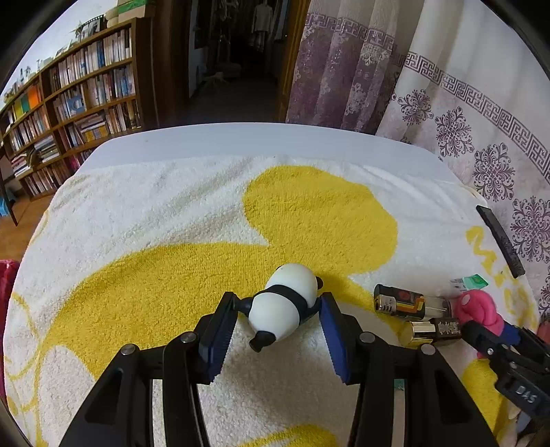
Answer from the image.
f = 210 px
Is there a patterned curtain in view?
Yes, a patterned curtain hangs at the top right.
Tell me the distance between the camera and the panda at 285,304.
About 4.0 inches from the camera.
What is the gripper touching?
The gripper has a black and white toy between its fingers.
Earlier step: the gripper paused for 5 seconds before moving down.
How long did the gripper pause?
5 seconds
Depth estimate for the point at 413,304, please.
Maybe 5.3 inches.
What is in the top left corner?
It is a wooden bookcase filled with books.
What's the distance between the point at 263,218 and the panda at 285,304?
The distance is about 3.8 inches.
